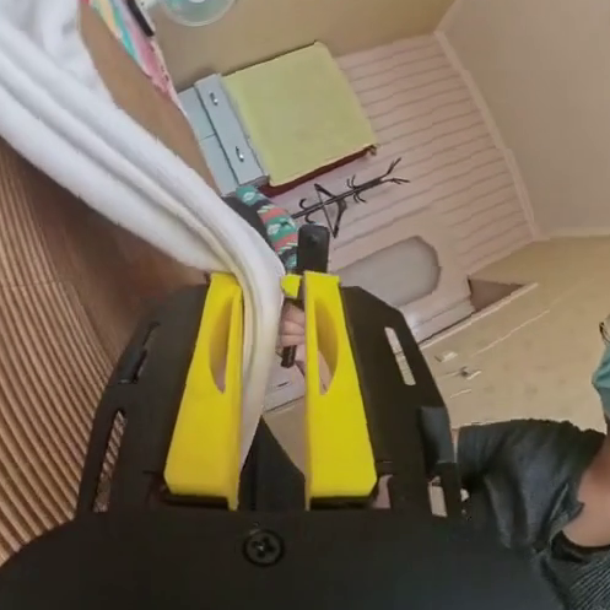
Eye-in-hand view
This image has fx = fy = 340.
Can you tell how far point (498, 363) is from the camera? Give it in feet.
5.4 ft
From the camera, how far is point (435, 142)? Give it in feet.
10.3 ft
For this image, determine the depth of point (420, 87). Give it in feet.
10.0 ft
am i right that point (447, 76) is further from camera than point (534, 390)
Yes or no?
Yes
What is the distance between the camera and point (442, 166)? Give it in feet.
10.4 ft
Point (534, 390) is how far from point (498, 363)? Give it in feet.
1.2 ft
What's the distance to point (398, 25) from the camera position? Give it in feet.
8.6 ft
